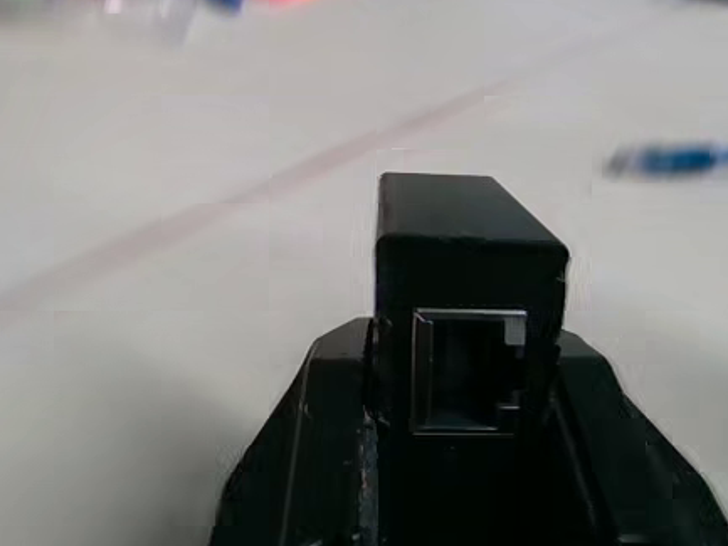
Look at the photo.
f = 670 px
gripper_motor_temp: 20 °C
[request] Relative to the camera, is the spot at pixel (471, 242) nearer than pixel (79, 345)?
[reply] Yes
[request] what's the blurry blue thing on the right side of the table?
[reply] It looks like a pen or marker, but it's too blurry to be certain.
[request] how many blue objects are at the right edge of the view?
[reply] Just one
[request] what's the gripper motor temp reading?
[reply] 20 °C
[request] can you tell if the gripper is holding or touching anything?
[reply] I can't see it clearly holding anything; there's just a black part with a square opening between the dark side pieces.
